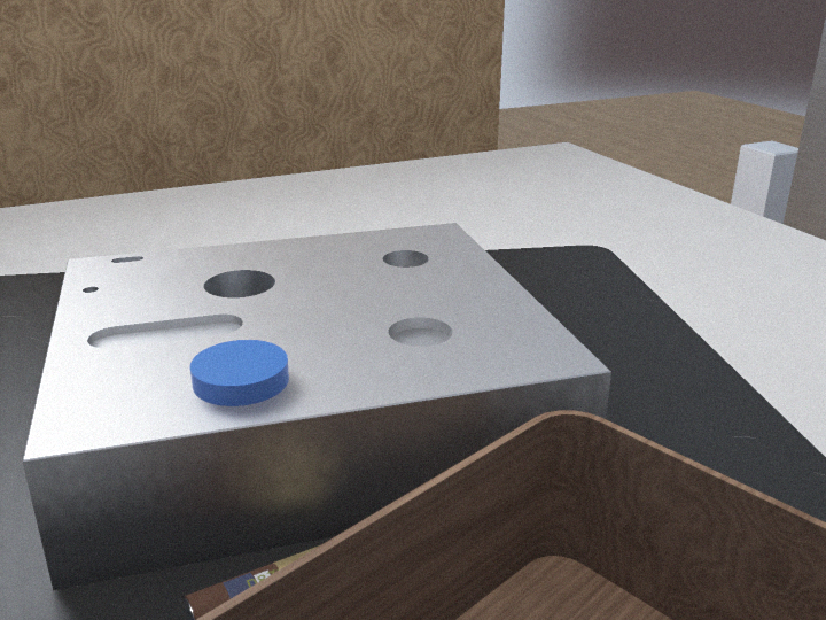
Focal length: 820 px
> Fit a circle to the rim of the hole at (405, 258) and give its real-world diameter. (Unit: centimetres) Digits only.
2
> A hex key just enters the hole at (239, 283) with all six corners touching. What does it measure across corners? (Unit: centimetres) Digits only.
3
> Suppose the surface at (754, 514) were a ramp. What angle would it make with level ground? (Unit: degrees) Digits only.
90
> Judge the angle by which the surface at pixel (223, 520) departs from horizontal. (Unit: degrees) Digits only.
90
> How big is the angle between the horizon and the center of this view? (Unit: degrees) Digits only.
25
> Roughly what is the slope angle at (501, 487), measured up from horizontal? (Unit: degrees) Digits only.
90
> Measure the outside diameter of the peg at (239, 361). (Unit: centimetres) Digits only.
3
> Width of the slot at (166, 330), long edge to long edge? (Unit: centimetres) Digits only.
2
